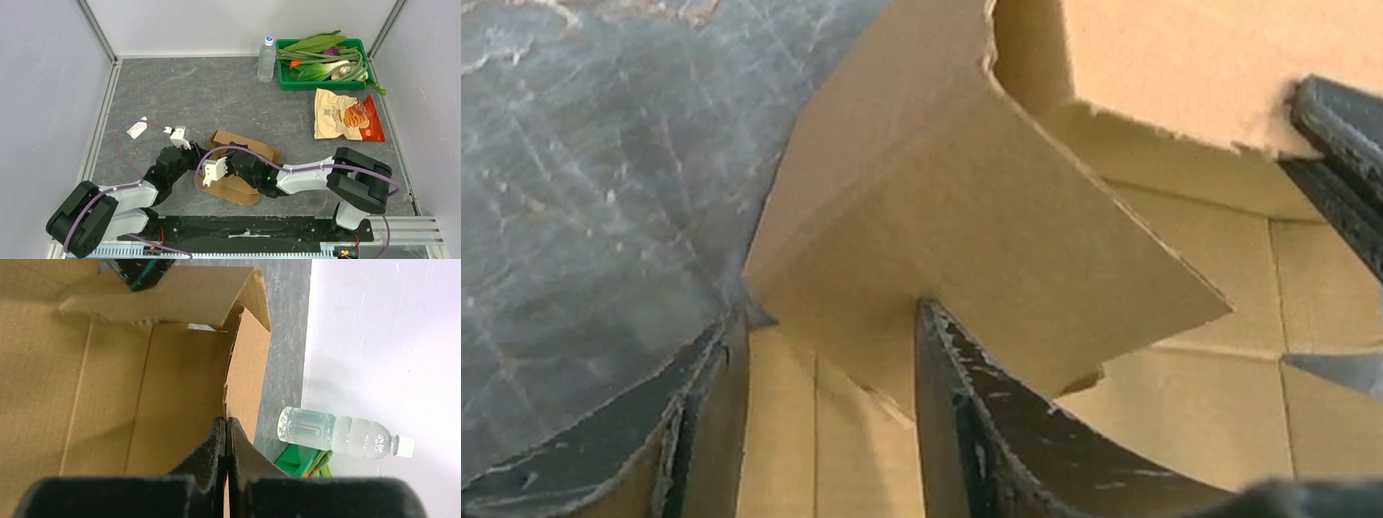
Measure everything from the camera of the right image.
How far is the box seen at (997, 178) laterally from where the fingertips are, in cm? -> Approximately 2.7 cm to the right.
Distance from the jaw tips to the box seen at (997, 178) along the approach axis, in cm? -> Still 0.7 cm.
